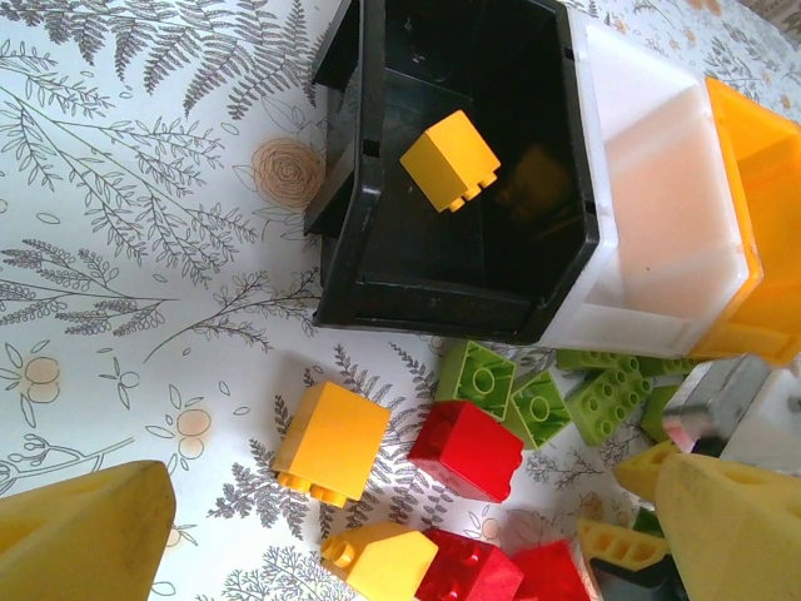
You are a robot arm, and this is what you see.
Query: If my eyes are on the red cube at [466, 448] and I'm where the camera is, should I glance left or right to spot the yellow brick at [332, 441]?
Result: left
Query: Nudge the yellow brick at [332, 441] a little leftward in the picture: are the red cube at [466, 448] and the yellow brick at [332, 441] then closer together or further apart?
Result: further apart
